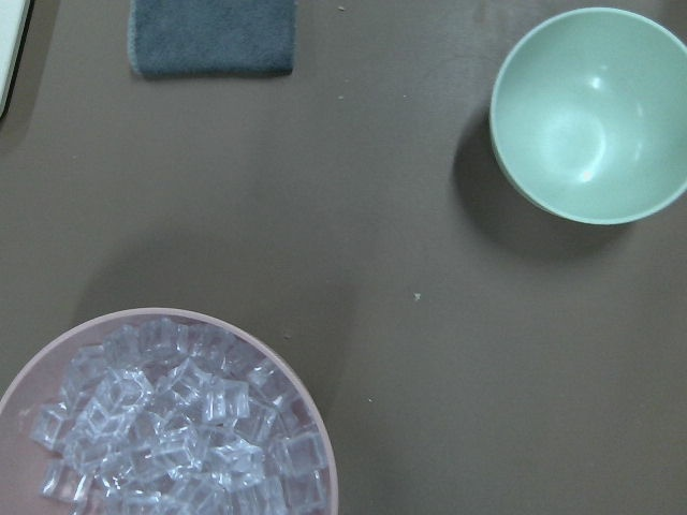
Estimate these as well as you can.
Prompt: Find the depth of the point at [632, 480].
A: 9.7 inches
B: 13.7 inches
Response: B

Prompt: Is the point at [20, 398] farther from the camera than the point at [466, 403]?
A: No
B: Yes
Response: A

Prompt: Which one's further back, the point at [77, 455] or the point at [233, 157]?
A: the point at [77, 455]
B: the point at [233, 157]
Response: B

Prompt: Work out how far the point at [355, 43] is from the point at [77, 455].
A: 13.1 inches
B: 24.5 inches
C: 7.1 inches
Response: A

Prompt: The point at [466, 403] and the point at [290, 128]: distance?
A: 9.4 inches
B: 18.3 inches
C: 35.8 inches
D: 70.1 inches
Response: A

Prompt: What's the straight distance from the point at [233, 157] over to the point at [20, 398]?
A: 8.1 inches
B: 13.8 inches
Response: A

